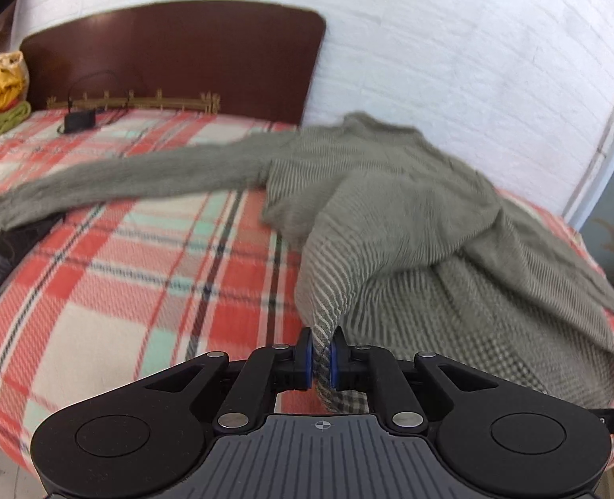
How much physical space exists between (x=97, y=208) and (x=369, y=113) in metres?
0.514

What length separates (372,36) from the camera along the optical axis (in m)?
0.454

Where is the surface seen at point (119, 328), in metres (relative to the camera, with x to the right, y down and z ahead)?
(-0.131, 0.053, 0.174)

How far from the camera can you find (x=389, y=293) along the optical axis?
24.4 centimetres

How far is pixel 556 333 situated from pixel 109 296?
0.431 metres

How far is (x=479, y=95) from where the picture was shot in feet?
1.640

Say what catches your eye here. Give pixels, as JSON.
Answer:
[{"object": "grey sweater", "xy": [408, 200]}]

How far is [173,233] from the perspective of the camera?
26.0 centimetres

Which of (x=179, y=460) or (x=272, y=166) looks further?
(x=272, y=166)

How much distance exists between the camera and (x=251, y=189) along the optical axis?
13.35 inches

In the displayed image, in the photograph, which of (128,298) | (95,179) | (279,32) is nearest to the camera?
(128,298)

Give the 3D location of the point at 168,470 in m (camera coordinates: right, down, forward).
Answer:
(-0.026, 0.040, 0.039)

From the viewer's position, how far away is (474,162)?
0.599 meters

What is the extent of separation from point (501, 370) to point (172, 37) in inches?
28.44

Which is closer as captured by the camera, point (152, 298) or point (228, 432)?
point (228, 432)

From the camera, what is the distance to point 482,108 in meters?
0.517

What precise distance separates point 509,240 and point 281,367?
31.6cm

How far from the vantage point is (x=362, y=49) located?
1.558 feet
